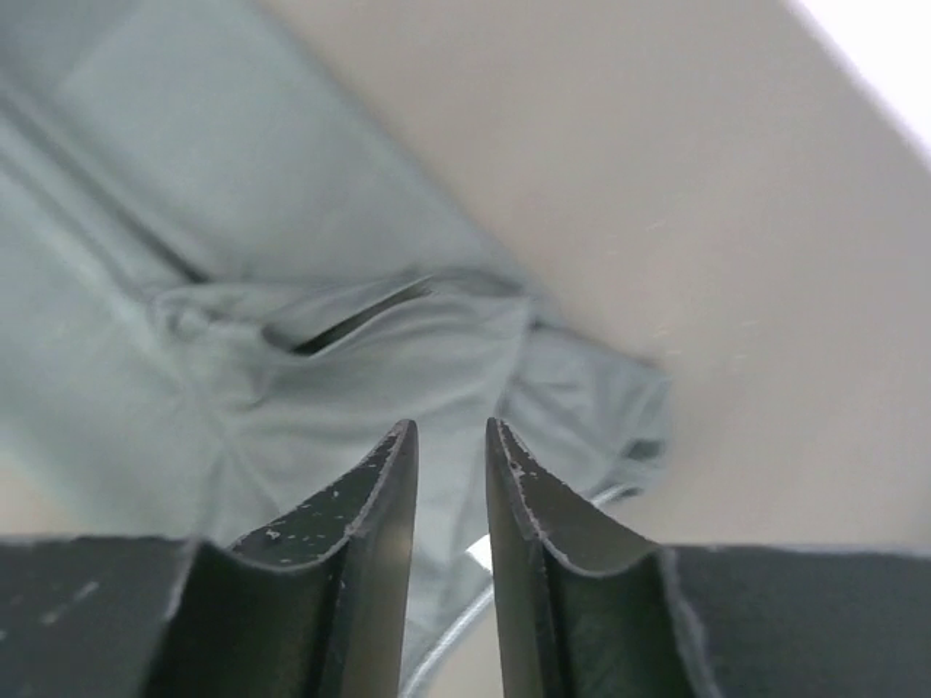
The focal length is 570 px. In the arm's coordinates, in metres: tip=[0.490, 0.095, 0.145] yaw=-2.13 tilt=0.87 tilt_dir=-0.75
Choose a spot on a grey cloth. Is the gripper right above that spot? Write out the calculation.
Grey cloth: at (240, 287)
Going straight down, the gripper lands at: (396, 388)
Error right in the image ~ -0.070 m
Error up in the image ~ 0.046 m
Image right, in the arm's axes = (cos(yaw), sin(yaw)) = (cos(-2.13), sin(-2.13)) = (-0.531, -0.848)
Image up, in the arm's axes = (-sin(yaw), cos(yaw)) = (0.848, -0.531)
Move = error right * image right + error up * image up = -0.070 * (-0.531, -0.848) + 0.046 * (0.848, -0.531) = (0.076, 0.035) m
Target = tip + move = (0.490, 0.095) + (0.076, 0.035) = (0.566, 0.130) m
Length of the move = sqrt(0.076**2 + 0.035**2) = 0.084 m
Lined up (within 0.02 m)? 0.084 >= 0.02, so no
